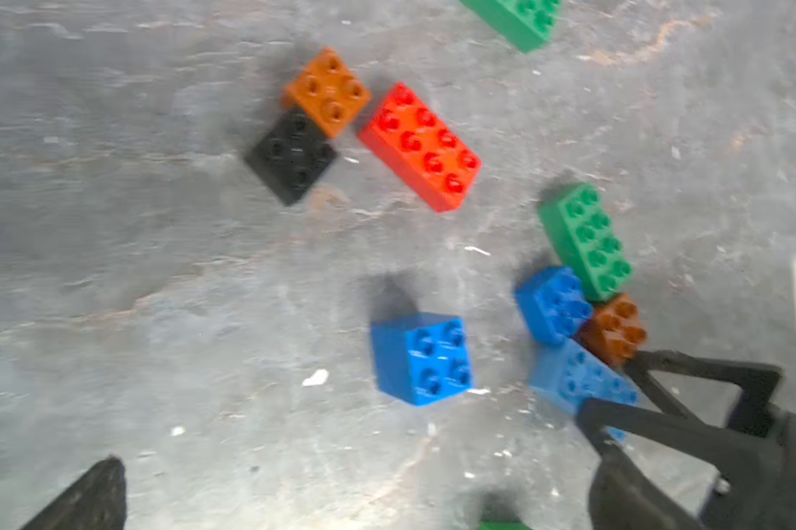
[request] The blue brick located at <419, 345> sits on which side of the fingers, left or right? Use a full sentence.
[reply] The blue brick located at <419, 345> lies to the gripper's right.
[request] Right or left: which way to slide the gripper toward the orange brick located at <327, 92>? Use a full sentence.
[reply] To line up with the orange brick located at <327, 92>, the gripper must shift left.
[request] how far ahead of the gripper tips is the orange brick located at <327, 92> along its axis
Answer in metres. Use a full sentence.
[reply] Along where the gripper points, the separation between its tips and the orange brick located at <327, 92> is 0.171 m.
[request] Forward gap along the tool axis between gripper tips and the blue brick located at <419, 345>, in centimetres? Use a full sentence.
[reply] Measured along the approach axis, the fingertips are short of the blue brick located at <419, 345> by 10.4 cm.
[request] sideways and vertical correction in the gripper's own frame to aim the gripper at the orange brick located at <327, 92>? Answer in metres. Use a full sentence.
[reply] In the gripper's own frame, pointing the fingers straight at the orange brick located at <327, 92> calls for a shift of 0.013 m to the left and 0.027 m up.
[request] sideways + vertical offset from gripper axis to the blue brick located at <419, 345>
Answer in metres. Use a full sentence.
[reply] To line the gripper up with the blue brick located at <419, 345> in its own frame, it should move 0.029 m to the right and 0.062 m down.
